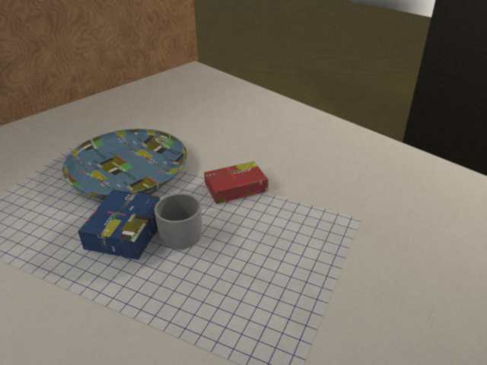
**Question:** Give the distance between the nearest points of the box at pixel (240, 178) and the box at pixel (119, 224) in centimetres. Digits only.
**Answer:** 9.8

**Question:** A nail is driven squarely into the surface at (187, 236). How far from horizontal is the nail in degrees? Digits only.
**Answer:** 3

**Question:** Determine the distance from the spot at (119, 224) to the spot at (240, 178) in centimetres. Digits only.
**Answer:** 25.7

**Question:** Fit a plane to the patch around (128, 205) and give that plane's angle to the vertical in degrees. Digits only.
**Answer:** 90

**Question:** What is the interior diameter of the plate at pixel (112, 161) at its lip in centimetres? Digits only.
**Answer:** 25.6

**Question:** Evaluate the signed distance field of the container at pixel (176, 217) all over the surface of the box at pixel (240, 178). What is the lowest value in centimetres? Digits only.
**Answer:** 6.5

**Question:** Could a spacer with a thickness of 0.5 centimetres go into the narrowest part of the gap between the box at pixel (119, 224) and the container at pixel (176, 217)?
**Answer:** Yes

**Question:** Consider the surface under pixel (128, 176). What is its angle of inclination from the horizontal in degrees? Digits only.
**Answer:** 0

